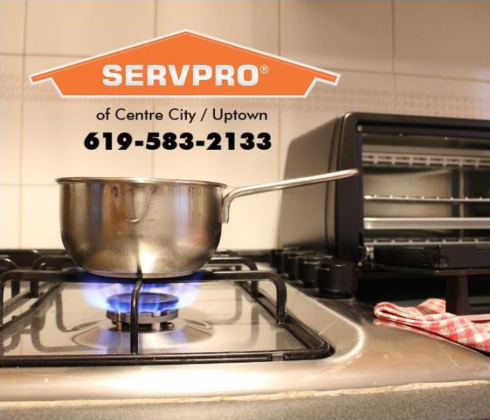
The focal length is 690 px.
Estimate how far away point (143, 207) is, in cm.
62.8
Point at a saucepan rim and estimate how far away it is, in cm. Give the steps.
Position in the image: (138, 180)
Edges: (56, 179), (227, 186)
Span in pixels = √((227 − 56)² + (186 − 179)²) = 171 px
Actual span ≈ 15.8 cm
Depth = focal length × actual span ÷ span in pixels = 690 × 15.8 ÷ 171 = 63.8 cm
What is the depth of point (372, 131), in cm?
86.6
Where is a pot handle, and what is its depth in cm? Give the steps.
Position in the image: (281, 186)
Edges: (223, 201), (356, 169)
Span in pixels = √((356 − 223)² + (201 − 169)²) = 137 px
Actual span ≈ 13.8 cm
Depth = focal length × actual span ÷ span in pixels = 690 × 13.8 ÷ 137 = 69.5 cm
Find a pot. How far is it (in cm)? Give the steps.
Position in the image: (150, 222)
Edges: (62, 234), (356, 173)
Span in pixels = √((356 − 62)² + (234 − 173)²) = 300 px
Actual span ≈ 27.8 cm
Depth = focal length × actual span ÷ span in pixels = 690 × 27.8 ÷ 300 = 63.9 cm
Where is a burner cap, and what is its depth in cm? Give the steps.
Position in the image: (143, 302)
Edges: (107, 303), (178, 302)
Span in pixels = √((178 − 107)² + (303 − 302)²) = 71 px
Actual span ≈ 6.9 cm
Depth = focal length × actual span ÷ span in pixels = 690 × 6.9 ÷ 71 = 67.1 cm
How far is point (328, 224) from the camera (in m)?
0.870
